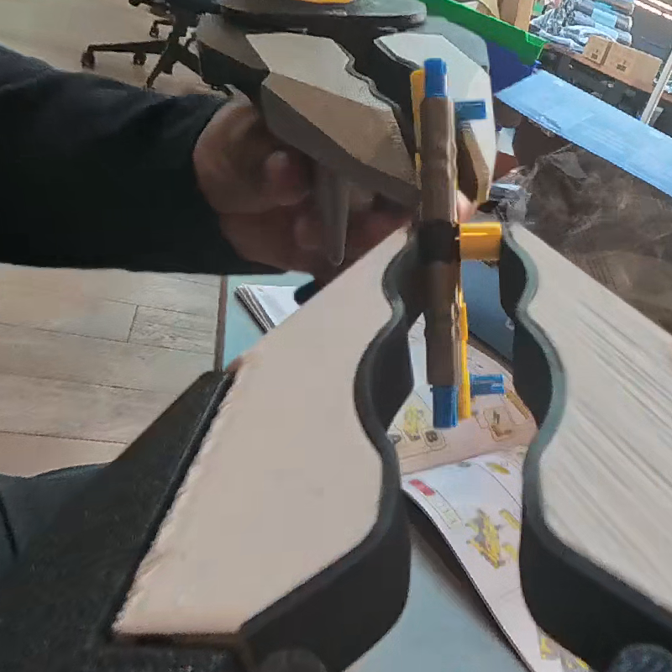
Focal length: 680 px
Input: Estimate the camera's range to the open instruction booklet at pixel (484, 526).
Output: The camera sees the open instruction booklet at pixel (484, 526) at a depth of 0.320 meters.
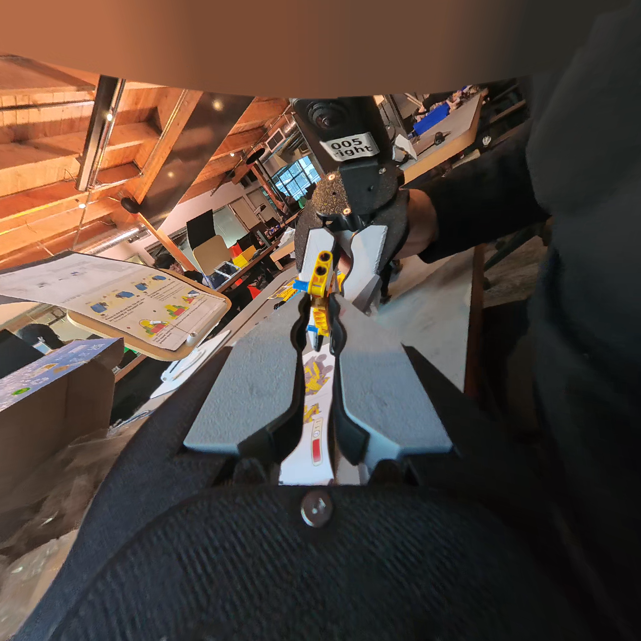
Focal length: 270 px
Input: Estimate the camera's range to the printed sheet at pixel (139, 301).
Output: The camera sees the printed sheet at pixel (139, 301) at a depth of 0.619 meters.
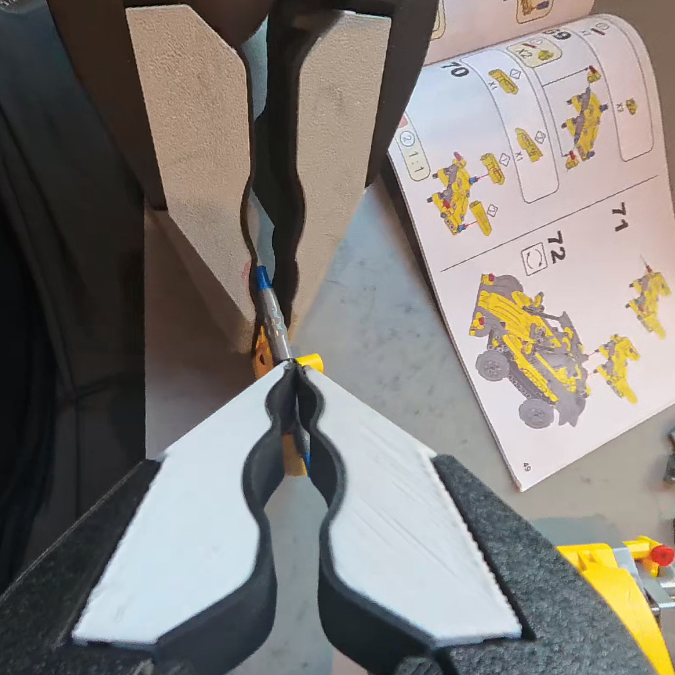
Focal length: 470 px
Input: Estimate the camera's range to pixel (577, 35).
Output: The camera sees pixel (577, 35) at a depth of 0.234 meters.
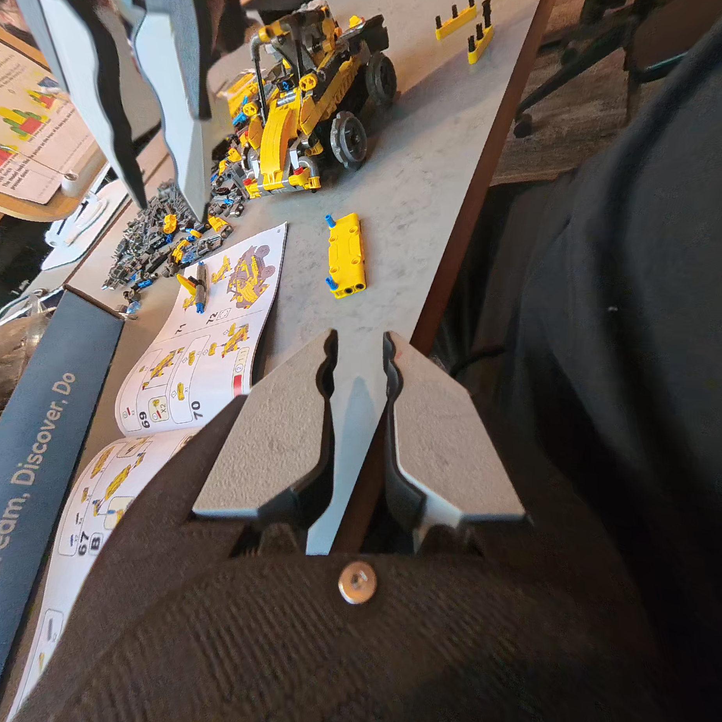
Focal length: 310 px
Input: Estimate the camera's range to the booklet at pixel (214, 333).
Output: The camera sees the booklet at pixel (214, 333) at a depth of 0.238 meters.
